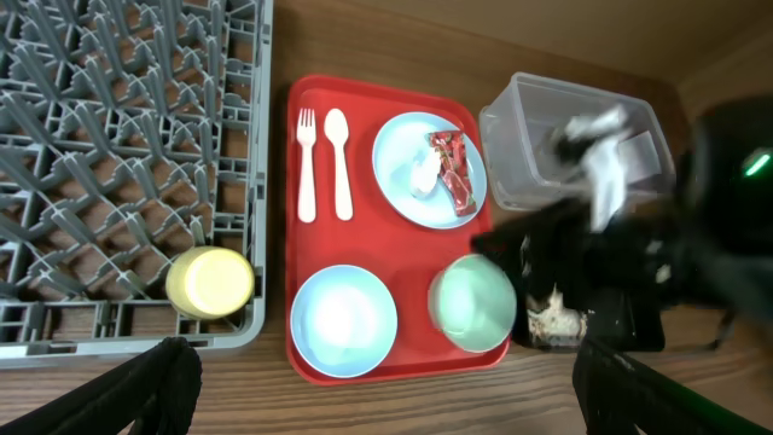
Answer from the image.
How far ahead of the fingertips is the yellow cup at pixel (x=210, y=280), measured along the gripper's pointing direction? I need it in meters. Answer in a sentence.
The along-axis distance from the fingertips to the yellow cup at pixel (x=210, y=280) works out to 0.201 meters.

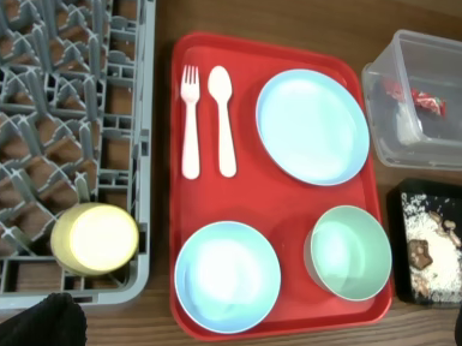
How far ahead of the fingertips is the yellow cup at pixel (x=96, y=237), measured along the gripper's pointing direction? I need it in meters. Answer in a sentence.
The along-axis distance from the fingertips to the yellow cup at pixel (x=96, y=237) works out to 0.202 meters.

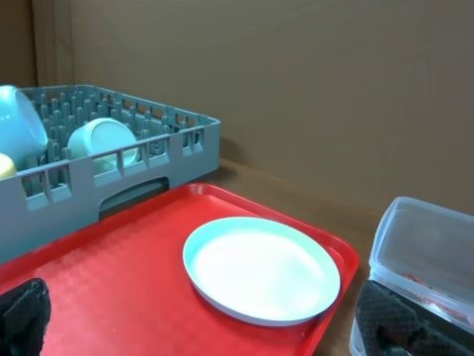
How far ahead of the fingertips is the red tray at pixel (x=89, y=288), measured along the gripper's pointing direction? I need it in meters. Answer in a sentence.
The along-axis distance from the fingertips to the red tray at pixel (x=89, y=288) works out to 0.190 meters.

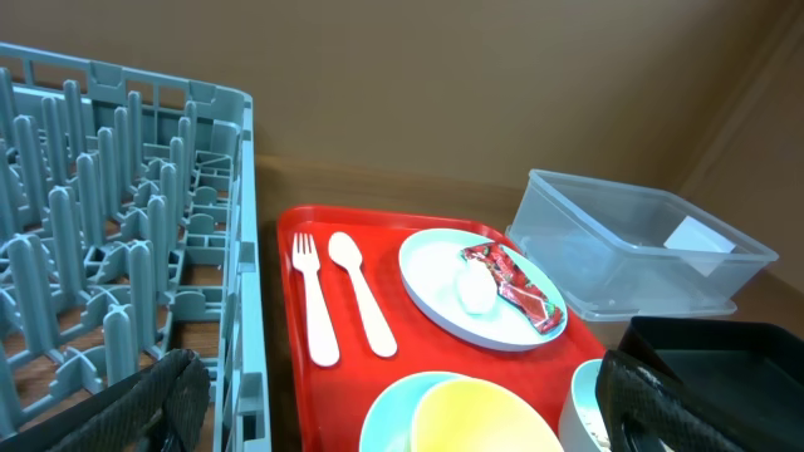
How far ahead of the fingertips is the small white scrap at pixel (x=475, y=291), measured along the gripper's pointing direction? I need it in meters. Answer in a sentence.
The along-axis distance from the fingertips to the small white scrap at pixel (x=475, y=291) works out to 0.269 meters.

